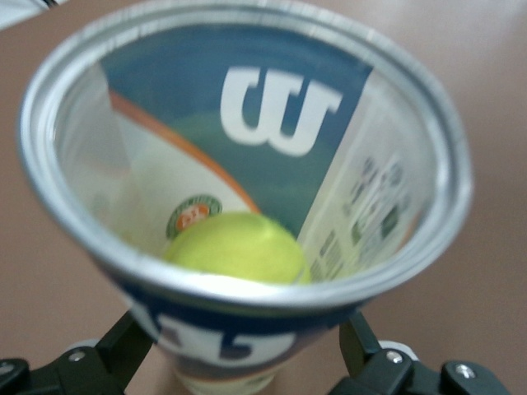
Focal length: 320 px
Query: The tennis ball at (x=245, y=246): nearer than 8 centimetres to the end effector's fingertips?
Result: yes
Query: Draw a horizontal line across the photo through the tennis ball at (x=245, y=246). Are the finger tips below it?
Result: yes
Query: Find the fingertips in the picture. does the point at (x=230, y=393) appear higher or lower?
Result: lower
